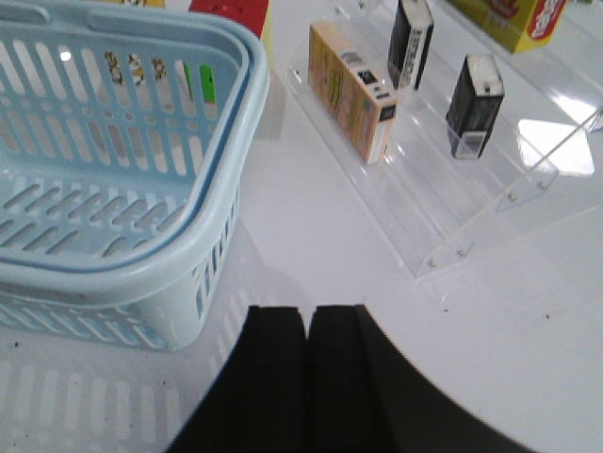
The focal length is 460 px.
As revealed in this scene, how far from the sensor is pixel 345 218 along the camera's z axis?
0.466 meters

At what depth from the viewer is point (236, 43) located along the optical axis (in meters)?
0.326

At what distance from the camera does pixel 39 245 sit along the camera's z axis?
0.428 meters

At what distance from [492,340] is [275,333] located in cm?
34.9

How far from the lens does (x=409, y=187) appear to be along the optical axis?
493 mm

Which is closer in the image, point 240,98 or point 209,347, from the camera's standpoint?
point 240,98

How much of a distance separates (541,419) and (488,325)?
0.079m

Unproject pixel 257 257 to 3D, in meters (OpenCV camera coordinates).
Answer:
(-0.038, 0.039, 0.436)

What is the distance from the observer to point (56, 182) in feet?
1.556

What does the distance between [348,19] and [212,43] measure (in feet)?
0.769

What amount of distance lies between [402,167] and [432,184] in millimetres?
37

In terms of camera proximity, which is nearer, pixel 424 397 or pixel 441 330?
pixel 424 397

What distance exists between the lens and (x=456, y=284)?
426mm

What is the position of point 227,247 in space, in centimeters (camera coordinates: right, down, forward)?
(-6.5, 2.9, 42.2)

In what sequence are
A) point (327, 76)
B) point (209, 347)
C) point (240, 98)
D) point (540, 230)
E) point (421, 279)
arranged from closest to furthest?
point (240, 98), point (209, 347), point (421, 279), point (540, 230), point (327, 76)

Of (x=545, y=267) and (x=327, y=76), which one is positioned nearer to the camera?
(x=545, y=267)

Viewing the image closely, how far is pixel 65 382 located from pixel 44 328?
4.5 cm

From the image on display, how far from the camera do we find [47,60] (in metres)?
0.387

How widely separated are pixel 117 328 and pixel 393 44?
0.353m

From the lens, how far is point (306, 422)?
75 millimetres

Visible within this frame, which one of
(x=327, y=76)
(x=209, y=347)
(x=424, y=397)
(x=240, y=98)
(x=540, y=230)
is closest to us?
(x=424, y=397)

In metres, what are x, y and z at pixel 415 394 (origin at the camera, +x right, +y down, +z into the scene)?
(0.019, 0.030, 0.078)

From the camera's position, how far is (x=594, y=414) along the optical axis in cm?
36.1
